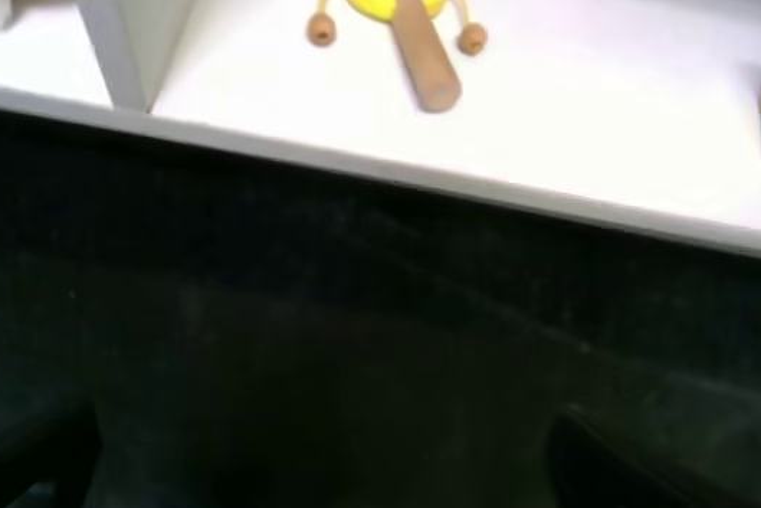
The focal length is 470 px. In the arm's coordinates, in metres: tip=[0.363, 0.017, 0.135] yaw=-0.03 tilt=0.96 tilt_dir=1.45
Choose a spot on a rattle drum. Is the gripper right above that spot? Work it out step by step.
Rattle drum: at (404, 29)
Going straight down, the gripper lands at: (288, 451)
Offset right in the picture ≈ 0.034 m
Offset up in the picture ≈ 0.157 m
Picture right, in the arm's axes = (cos(yaw), sin(yaw)) = (cos(-0.03), sin(-0.03)) = (1.000, -0.030)
Picture up, in the arm's axes = (-sin(yaw), cos(yaw)) = (0.030, 1.000)
Move = offset right * picture right + offset up * picture up = 0.034 * (1.000, -0.030) + 0.157 * (0.030, 1.000) = (0.039, 0.156) m
New position = tip + move = (0.363, 0.017) + (0.039, 0.156) = (0.402, 0.173) m
Length of the move = sqrt(0.039^2 + 0.156^2) = 0.161 m
Lined up (within 0.02 m)? 0.161 >= 0.02, so no
